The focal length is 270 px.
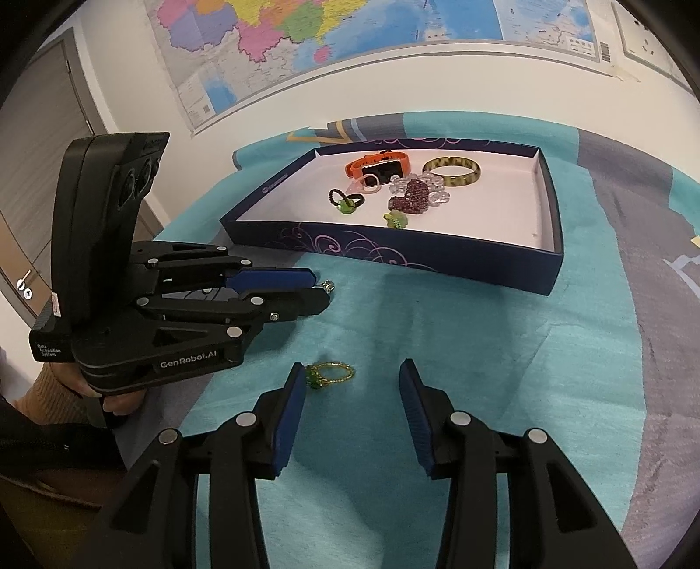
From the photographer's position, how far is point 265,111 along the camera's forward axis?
0.431 meters

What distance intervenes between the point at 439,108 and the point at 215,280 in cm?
36.7

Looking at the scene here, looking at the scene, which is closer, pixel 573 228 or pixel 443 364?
pixel 443 364

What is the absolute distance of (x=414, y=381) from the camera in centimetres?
10.0

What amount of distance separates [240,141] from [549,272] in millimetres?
675

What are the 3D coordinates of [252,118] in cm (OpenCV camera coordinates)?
(-21.8, -40.5, 45.9)

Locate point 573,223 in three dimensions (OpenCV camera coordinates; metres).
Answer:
(0.182, -0.065, 0.156)

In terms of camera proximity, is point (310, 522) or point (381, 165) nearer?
point (310, 522)

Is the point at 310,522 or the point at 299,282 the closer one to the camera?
the point at 310,522

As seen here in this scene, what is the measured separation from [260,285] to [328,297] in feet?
0.147

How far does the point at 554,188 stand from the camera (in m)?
0.144

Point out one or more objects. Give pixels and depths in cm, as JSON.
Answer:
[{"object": "white-lined box", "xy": [394, 250], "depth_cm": 16.6}]

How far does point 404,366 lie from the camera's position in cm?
11.4

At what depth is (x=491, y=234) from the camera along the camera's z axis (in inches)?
6.78

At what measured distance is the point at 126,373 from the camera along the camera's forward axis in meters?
0.076

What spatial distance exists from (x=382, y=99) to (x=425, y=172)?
21.4cm

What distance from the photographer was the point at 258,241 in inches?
9.53

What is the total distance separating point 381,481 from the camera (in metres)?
0.096
